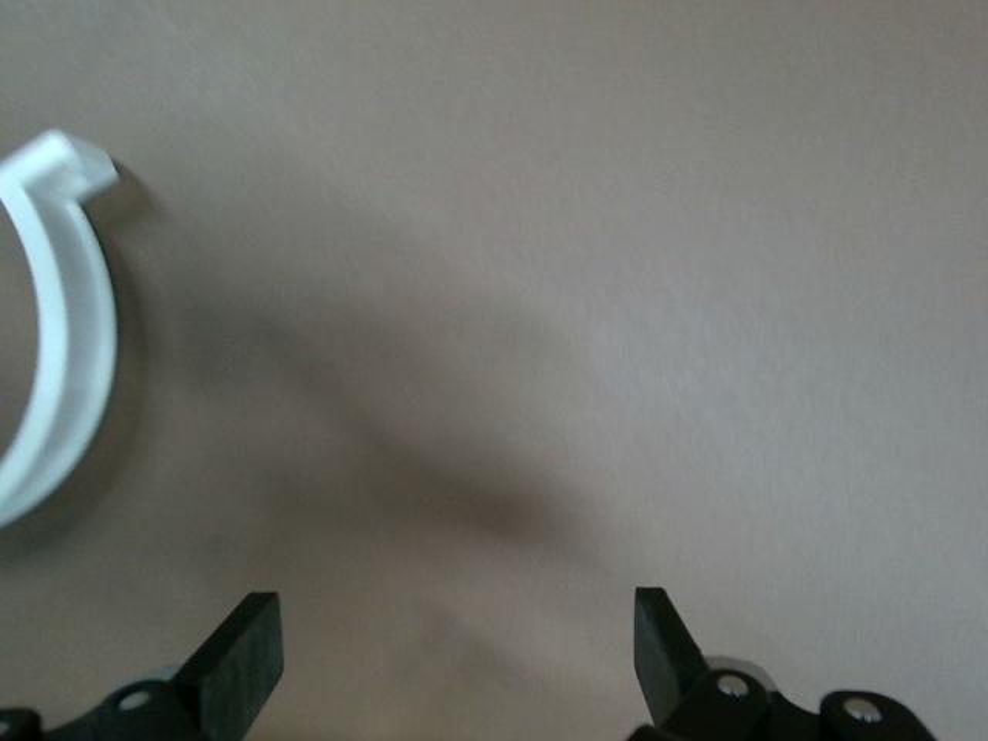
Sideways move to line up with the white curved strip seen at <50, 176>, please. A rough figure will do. 0.13 m left
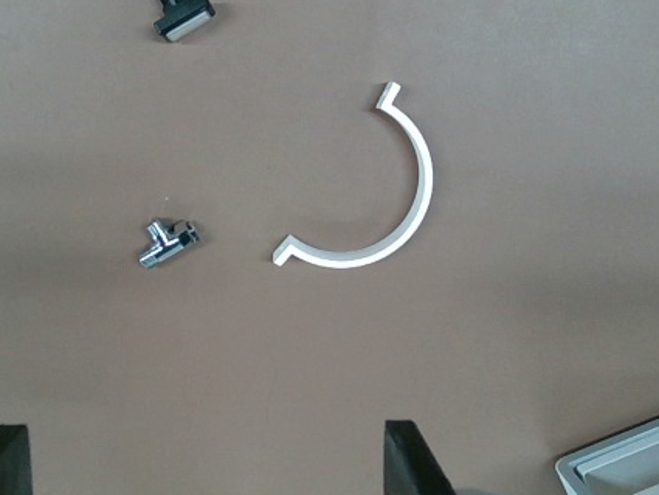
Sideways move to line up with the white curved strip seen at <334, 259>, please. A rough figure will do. 0.09 m right
